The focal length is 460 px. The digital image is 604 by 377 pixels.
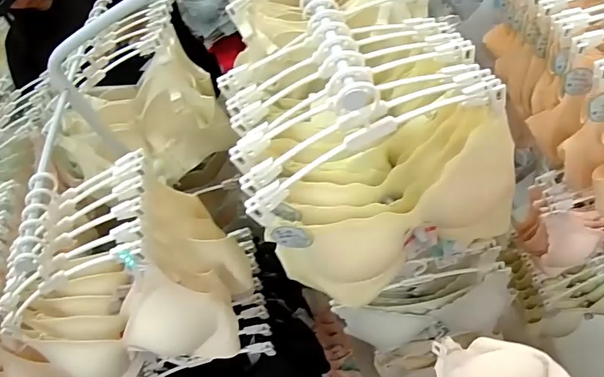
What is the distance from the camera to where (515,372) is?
0.408m

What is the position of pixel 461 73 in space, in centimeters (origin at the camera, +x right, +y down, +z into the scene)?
(15.3, -12.1, 43.8)

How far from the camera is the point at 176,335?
0.566 m

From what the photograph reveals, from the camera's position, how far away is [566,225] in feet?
2.352

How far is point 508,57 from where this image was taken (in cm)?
62.9

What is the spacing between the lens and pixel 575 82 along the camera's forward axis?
47.2cm

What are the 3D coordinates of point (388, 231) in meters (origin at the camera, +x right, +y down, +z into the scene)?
(0.096, 0.048, 0.505)

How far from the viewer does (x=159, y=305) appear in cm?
52.7

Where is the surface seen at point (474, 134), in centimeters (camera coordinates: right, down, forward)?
(17.4, -6.0, 45.0)

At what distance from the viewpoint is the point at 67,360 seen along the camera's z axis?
0.600m

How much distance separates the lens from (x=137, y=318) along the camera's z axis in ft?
1.743

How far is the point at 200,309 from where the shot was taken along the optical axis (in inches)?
21.73
